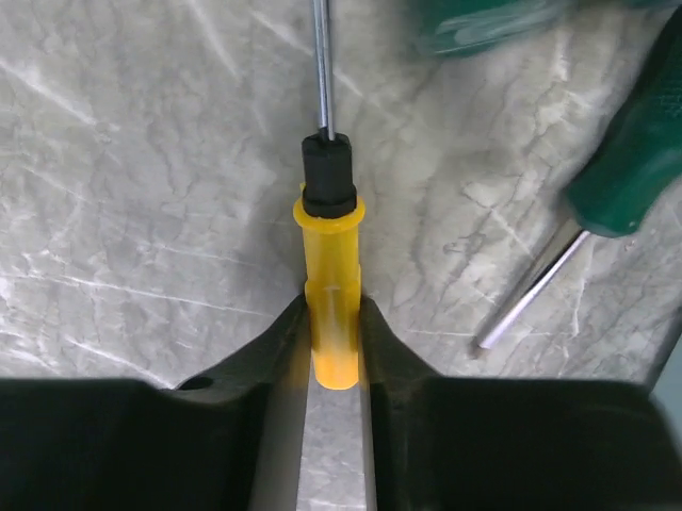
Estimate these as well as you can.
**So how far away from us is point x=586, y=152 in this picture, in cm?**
11.6

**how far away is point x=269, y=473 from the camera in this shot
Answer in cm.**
7.3

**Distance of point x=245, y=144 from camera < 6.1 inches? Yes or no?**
yes

